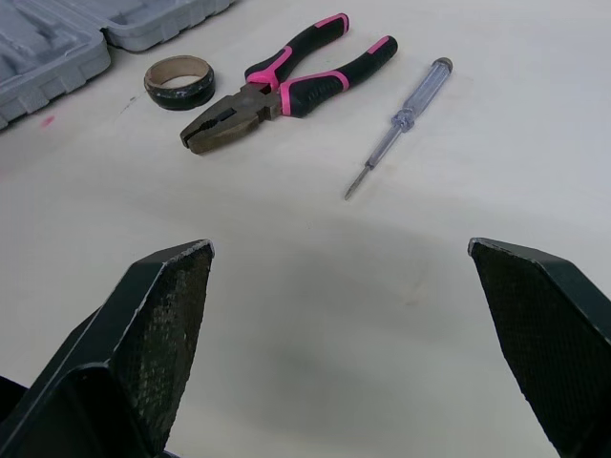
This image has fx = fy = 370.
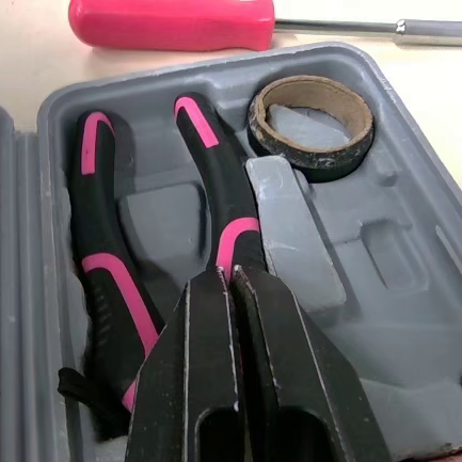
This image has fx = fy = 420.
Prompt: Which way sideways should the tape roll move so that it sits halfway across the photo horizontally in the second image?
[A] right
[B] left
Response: B

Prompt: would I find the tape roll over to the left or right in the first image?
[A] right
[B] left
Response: B

